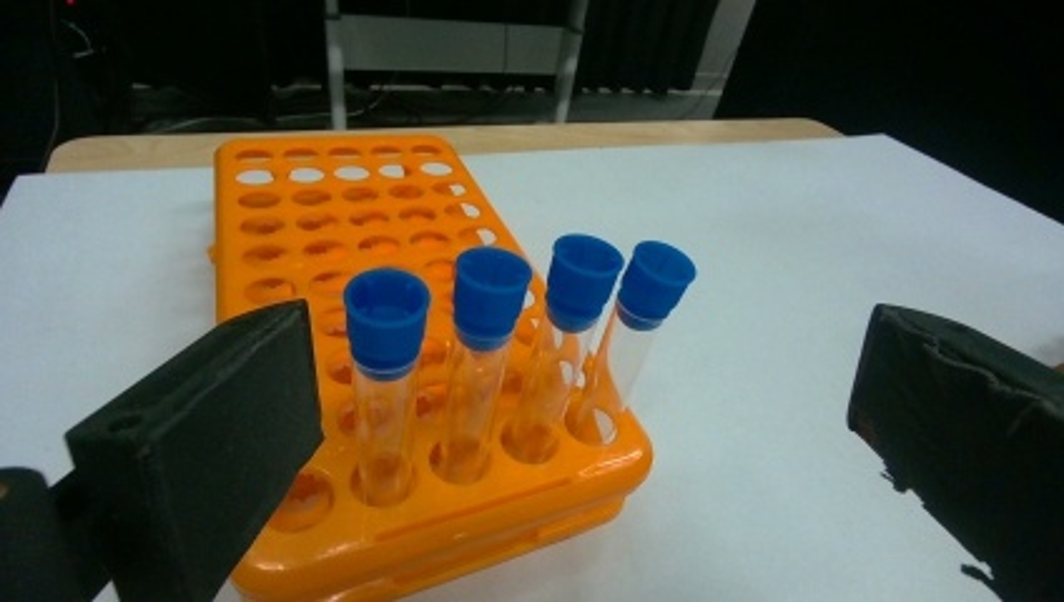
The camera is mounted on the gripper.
Input: Judging by the photo, is the blue-capped tube located at 585,262 more to the left or more to the right than the blue cap located at 385,294?
Output: right
Input: depth check: moving the orange perforated plastic rack located at 337,206 to the blue-capped tube located at 585,262, does it go closer to the camera or farther from it?
Output: closer
Input: The blue-capped tube located at 585,262 is where the orange perforated plastic rack located at 337,206 has to end up. Which way does it move, left or right?
Output: right
Input: Do you think the blue cap located at 385,294 is too wide for the gripper fingers if they open to 3 cm? (yes/no)
Output: No.
Input: Tell me whether the orange perforated plastic rack located at 337,206 has to head closer to the camera or farther from the camera to reach the blue cap located at 385,294.
Output: closer
